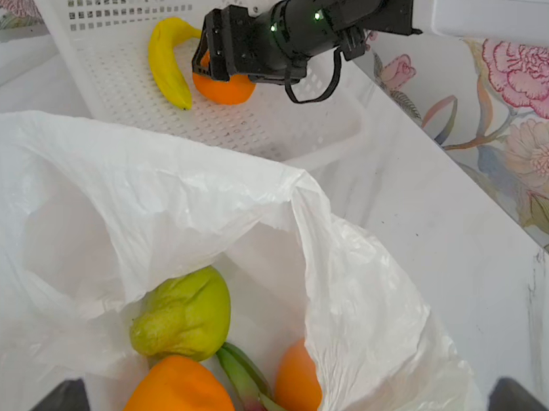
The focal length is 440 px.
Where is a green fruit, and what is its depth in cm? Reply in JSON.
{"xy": [183, 320], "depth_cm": 32.0}
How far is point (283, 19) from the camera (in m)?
0.412
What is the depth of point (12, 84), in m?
0.479
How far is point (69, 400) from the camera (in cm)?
8.8
